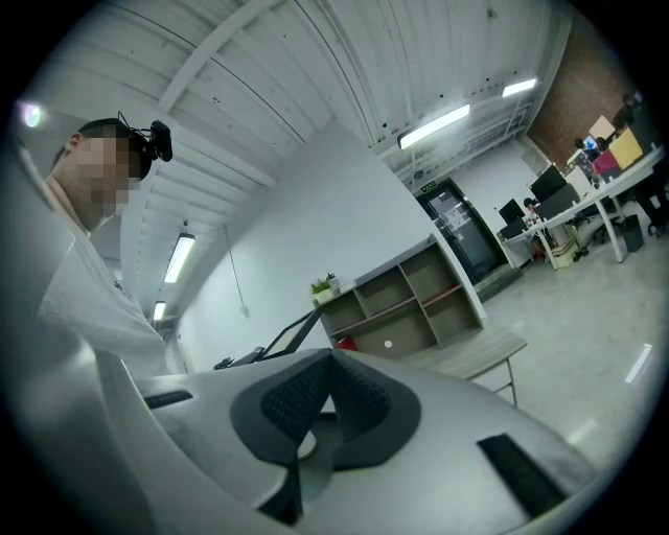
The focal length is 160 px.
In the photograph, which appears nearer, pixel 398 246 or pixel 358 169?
pixel 398 246

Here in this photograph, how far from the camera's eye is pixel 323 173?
1264 millimetres

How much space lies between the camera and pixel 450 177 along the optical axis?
2.880 m

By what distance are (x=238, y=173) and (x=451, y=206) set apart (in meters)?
3.895

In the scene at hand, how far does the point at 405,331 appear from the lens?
2.939 feet

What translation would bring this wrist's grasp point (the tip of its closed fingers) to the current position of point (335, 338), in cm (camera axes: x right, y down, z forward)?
(-0.4, 43.4, 91.1)

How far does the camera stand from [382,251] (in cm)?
101.2

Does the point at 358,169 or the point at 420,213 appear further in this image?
the point at 358,169

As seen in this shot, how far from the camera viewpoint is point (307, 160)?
1360 millimetres

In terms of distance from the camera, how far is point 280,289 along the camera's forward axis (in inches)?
52.97

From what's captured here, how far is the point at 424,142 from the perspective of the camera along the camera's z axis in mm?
1980

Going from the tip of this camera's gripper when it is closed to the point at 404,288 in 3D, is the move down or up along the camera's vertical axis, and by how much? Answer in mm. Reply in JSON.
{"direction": "down", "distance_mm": 87}

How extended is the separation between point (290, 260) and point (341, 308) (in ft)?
1.988

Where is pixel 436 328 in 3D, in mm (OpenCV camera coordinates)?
(598, 373, 818)

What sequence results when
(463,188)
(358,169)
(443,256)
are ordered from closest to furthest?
(443,256)
(358,169)
(463,188)

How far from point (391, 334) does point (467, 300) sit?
49.7cm

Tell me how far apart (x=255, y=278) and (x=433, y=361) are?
1607 mm

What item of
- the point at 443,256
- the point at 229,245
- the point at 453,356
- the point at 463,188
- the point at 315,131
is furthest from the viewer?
the point at 463,188

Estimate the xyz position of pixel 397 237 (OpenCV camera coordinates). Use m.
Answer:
(0.397, -0.187, 0.976)

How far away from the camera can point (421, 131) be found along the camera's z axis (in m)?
1.311

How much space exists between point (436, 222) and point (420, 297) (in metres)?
2.940

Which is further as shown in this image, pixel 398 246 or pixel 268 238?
pixel 268 238

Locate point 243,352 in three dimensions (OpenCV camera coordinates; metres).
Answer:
(-1.085, 1.001, 1.540)

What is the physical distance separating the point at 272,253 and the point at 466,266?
3546mm

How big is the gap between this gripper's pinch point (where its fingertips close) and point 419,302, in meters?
0.819

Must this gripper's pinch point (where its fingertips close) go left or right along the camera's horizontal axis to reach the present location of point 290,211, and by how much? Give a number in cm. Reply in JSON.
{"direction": "left", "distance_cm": 42.2}

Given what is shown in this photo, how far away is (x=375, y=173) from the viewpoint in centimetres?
106.9
